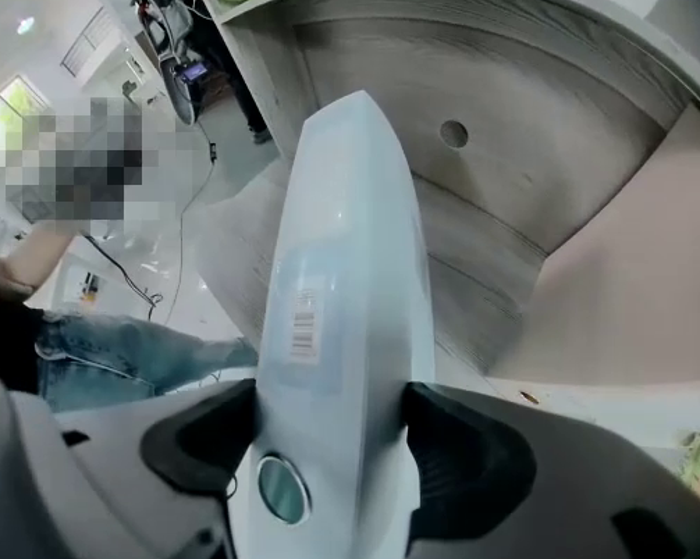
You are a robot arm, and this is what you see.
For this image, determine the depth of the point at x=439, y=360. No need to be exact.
28 centimetres
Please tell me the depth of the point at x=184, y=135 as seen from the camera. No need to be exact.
188 centimetres
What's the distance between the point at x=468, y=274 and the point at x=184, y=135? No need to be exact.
329 centimetres
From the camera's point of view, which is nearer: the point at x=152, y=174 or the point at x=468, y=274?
the point at x=468, y=274
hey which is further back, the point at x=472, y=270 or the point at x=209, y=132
the point at x=209, y=132
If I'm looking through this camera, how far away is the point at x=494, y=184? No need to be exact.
30 centimetres
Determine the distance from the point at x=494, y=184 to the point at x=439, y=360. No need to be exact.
30 centimetres
